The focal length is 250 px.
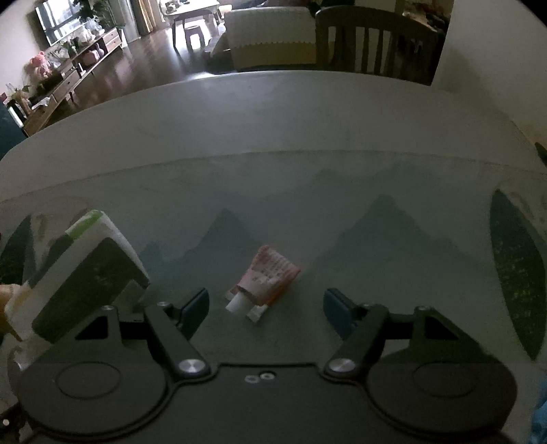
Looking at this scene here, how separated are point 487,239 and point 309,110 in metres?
0.23

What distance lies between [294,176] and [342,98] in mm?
149

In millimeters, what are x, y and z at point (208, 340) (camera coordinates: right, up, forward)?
(-40, -70, 156)

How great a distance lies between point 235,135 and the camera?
0.811ft

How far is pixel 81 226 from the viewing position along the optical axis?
0.14 m

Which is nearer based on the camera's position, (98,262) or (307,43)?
(98,262)

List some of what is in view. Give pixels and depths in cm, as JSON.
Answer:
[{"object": "small packet", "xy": [265, 285], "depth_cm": 14.3}, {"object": "tissue pack", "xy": [82, 273], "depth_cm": 12.9}, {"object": "table", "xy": [308, 136], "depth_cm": 24.0}]

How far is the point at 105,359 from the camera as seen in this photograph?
0.05m

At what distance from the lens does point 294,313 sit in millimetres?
162

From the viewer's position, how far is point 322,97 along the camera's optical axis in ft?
0.90

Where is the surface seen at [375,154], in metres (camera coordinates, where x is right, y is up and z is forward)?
(0.104, 0.079, 0.226)

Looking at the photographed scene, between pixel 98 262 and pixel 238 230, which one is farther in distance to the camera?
pixel 238 230

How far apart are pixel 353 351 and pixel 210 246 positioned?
0.477ft

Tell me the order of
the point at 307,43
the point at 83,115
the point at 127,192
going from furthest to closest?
the point at 307,43, the point at 83,115, the point at 127,192

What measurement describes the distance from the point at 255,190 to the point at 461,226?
191mm

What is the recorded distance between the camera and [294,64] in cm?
141.6

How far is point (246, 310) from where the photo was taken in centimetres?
14.6

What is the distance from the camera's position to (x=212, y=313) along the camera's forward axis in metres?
0.17
